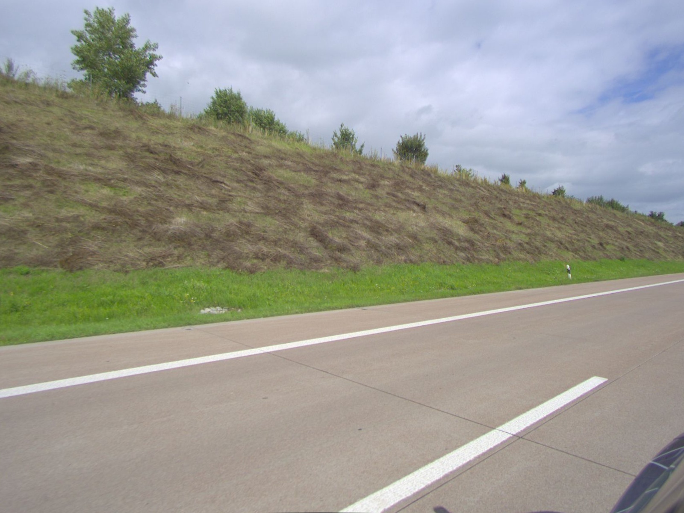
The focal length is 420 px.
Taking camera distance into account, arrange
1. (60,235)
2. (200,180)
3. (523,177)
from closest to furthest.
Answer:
(60,235), (200,180), (523,177)

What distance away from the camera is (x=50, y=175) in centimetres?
1477

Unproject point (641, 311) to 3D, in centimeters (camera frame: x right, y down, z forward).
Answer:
(789, 139, 1162)

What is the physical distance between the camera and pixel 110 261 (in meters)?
12.6

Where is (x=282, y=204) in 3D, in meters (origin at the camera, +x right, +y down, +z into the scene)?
(-3.01, -2.51, 21.16)

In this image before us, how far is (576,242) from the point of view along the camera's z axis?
139ft

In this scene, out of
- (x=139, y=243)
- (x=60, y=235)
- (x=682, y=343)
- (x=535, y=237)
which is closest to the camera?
(x=682, y=343)

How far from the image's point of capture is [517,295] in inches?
614

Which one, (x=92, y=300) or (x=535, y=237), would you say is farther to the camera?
(x=535, y=237)

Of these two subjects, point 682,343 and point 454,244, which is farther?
point 454,244

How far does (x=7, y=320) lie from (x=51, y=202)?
631cm

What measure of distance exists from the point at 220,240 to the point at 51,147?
7773mm

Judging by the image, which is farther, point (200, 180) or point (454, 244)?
point (454, 244)

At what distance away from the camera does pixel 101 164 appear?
16.9 meters

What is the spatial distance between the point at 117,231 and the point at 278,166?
13.1 metres

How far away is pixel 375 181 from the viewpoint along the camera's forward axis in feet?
101

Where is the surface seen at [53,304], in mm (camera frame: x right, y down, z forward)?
(-6919, 1106, 9862)

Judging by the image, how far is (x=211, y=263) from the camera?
14.6 m

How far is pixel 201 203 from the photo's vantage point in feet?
58.3

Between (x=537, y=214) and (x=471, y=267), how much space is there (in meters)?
26.3

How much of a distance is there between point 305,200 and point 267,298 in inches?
418

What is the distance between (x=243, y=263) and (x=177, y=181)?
19.9 feet

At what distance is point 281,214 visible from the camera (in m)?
20.1
